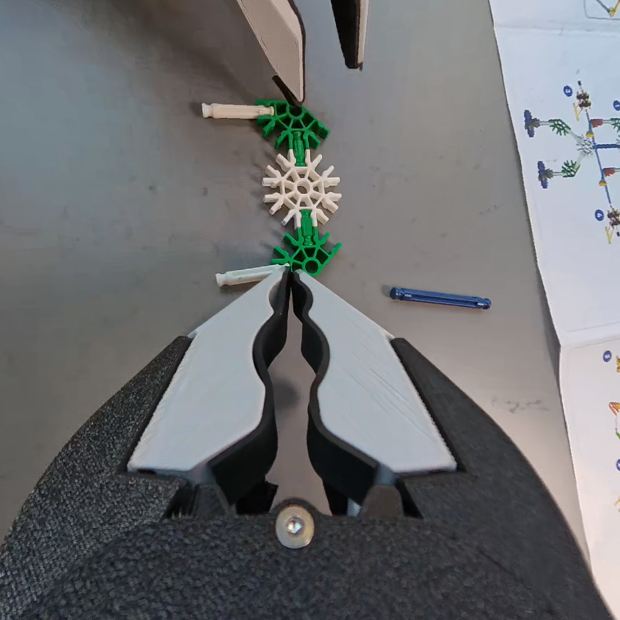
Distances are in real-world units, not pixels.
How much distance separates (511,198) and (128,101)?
20.4cm

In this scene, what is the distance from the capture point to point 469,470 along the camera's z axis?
6.5cm

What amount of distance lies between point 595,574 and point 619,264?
0.578 ft

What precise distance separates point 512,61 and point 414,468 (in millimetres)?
246

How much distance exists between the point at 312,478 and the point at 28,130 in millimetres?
196

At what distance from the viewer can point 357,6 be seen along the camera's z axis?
13.2 centimetres

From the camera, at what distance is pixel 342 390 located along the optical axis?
81mm

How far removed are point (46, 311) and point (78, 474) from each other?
0.103 meters

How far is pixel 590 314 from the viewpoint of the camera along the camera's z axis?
0.205 m

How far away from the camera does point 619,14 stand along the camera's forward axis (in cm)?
22.8

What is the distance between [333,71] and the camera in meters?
0.176

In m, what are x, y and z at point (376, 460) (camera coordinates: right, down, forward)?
(0.013, 0.029, 0.066)

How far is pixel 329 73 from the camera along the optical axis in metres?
0.175

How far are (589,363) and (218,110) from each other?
0.241 meters

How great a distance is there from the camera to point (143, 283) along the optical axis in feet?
0.475

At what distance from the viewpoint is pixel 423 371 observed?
88mm

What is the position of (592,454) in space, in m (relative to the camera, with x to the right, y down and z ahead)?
(0.158, 0.082, 0.199)

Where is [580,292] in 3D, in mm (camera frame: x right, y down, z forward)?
(156, -10, 205)
